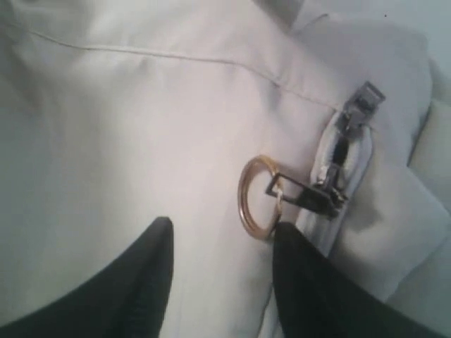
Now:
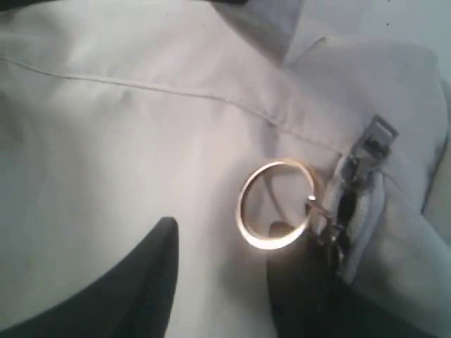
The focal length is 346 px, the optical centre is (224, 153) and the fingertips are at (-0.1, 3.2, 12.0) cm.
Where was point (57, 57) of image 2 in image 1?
[78, 29]
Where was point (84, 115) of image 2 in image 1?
[101, 83]
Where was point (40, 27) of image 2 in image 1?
[62, 1]
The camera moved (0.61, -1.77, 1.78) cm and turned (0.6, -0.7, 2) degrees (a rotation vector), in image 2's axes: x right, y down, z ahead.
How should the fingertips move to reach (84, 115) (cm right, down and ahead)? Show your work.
Same point in image 1: (101, 83)
Lens distortion: small
Without the rotation = (101, 83) rotated by (-0.6, 0.7, -2) degrees = (104, 91)
Shift in y = 91 − 115 = -24 px
Pixels from centre = 91 − 153 = -62 px
Depth = (focal length × move down − pixels from centre × move ahead) / shift = (346 × (-1.77) − (-62) × 1.78) / (-24) = (-612.42 − (-110.36)) / (-24) = -502.06 / (-24) = 20.9 cm
Right of the camera = (x − centre x) × depth / focal length = (84 − 224) × 20.9 / 346 = -8.5 cm
Down from the camera = (y − centre y) × depth / focal length = (115 − 153) × 20.9 / 346 = -2.3 cm
From the fingertips = (right, down, depth) − fingertips = (-8.5, -2.3, 20.9) − (-0.1, 3.2, 12.0) = (-8.4, -5.5, 8.9) cm
Would the fingertips close on that exact spot? no
